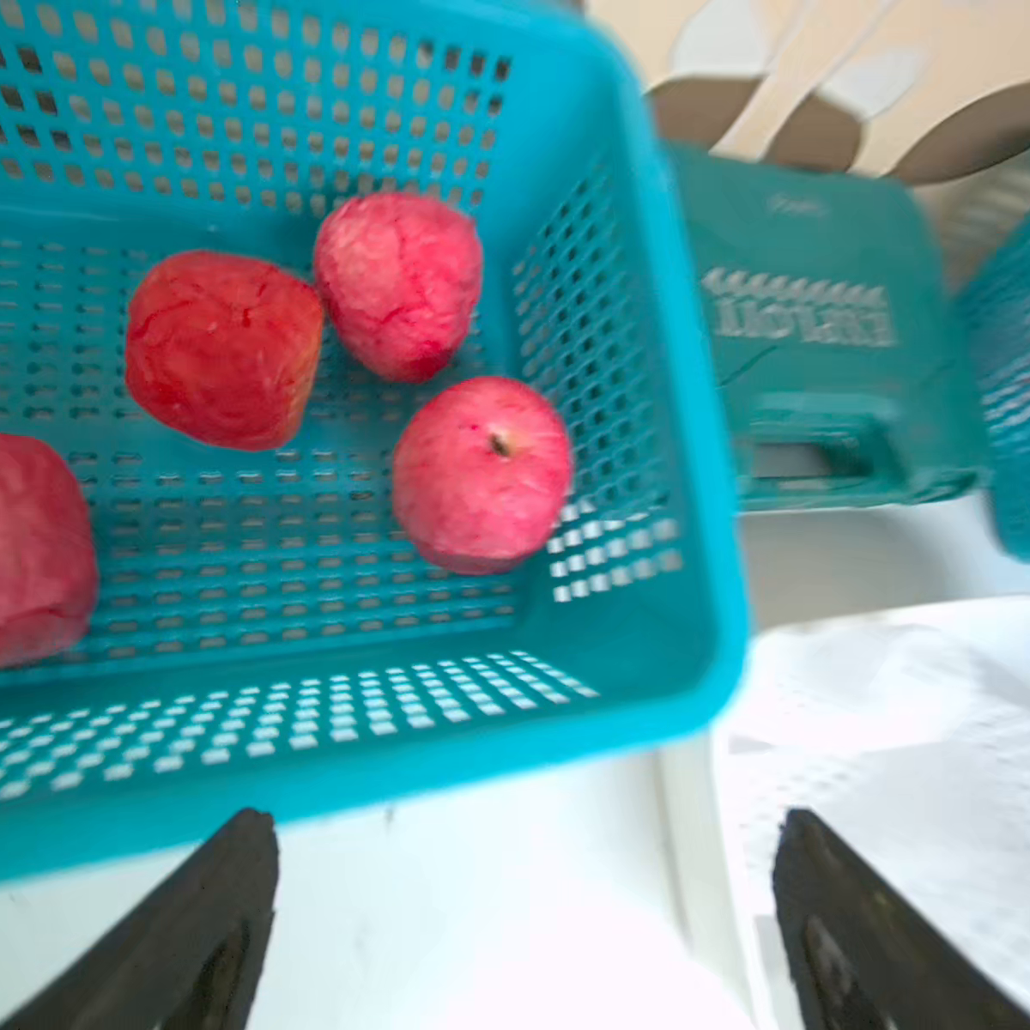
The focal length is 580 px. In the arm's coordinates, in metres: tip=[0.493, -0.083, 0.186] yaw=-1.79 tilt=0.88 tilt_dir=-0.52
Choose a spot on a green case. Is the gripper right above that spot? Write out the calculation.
Green case: pixel (841, 362)
Going straight down, the gripper lands at: (450, 804)
Error right in the picture ≈ 0.211 m
Error up in the picture ≈ 0.190 m
Picture right, in the arm's axes = (cos(yaw), sin(yaw)) = (cos(-1.79), sin(-1.79)) = (-0.217, -0.976)
Picture up, in the arm's axes = (-sin(yaw), cos(yaw)) = (0.976, -0.217)
Move = error right × picture right + error up × picture up = 0.211 × (-0.217, -0.976) + 0.190 × (0.976, -0.217) = (0.140, -0.247) m
New position = tip + move = (0.493, -0.083) + (0.140, -0.247) = (0.633, -0.330) m
Length of the move = √(0.140² + (-0.247)²) = 0.284 m
Lined up (within 0.02 m)? 0.284 ≥ 0.02, so no
